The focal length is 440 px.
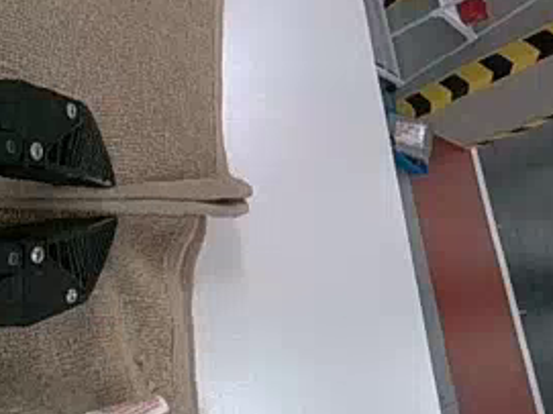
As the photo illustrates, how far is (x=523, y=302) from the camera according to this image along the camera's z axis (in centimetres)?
278.0

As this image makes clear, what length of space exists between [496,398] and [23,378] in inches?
98.11

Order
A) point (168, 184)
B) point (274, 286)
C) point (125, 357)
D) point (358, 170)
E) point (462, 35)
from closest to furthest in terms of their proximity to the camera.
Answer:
point (125, 357) → point (168, 184) → point (274, 286) → point (358, 170) → point (462, 35)

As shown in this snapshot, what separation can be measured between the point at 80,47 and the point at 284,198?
0.153 meters

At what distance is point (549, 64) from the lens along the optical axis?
191.5 cm

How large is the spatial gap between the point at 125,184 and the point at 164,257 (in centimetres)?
4.2

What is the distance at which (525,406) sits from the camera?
2377mm

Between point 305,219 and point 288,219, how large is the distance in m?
0.016

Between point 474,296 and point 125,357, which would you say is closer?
point 125,357

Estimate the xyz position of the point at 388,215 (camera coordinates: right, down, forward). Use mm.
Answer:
(96, 7, 383)

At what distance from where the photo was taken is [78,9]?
0.233 metres

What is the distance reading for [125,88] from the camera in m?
0.241

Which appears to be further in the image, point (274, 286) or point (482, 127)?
point (482, 127)

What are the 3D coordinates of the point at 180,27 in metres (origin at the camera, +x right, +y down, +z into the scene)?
(-0.061, -0.114, 0.277)

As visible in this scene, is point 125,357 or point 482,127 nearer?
point 125,357

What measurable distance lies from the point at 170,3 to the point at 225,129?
0.087 meters

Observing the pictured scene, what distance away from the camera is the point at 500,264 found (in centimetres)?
270.6

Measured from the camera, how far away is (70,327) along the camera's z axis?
0.186 m

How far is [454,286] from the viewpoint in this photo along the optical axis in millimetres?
2214

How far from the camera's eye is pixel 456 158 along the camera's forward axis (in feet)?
8.802

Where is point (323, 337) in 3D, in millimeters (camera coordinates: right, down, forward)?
(30, 84, 288)

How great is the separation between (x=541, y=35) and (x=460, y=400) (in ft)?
5.151

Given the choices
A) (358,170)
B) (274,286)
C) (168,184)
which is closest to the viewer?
(168,184)
